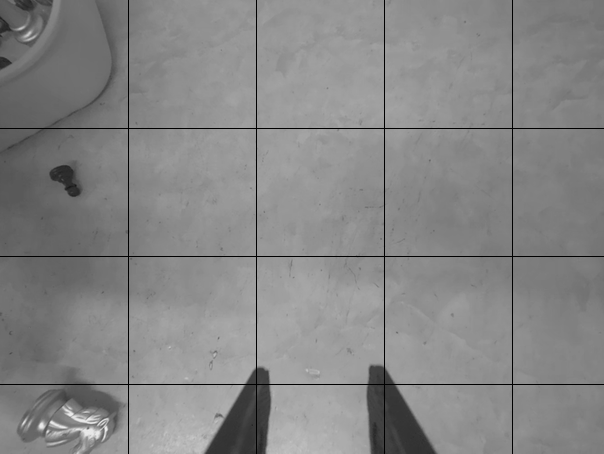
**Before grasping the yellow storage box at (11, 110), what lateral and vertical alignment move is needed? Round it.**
Left by 24 cm, up by 4 cm

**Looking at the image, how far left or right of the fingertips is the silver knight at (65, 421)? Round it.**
Left by 17 cm

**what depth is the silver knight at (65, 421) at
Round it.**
20 cm

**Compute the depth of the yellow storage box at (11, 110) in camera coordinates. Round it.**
23 cm

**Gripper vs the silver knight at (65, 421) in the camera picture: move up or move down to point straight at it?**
Down

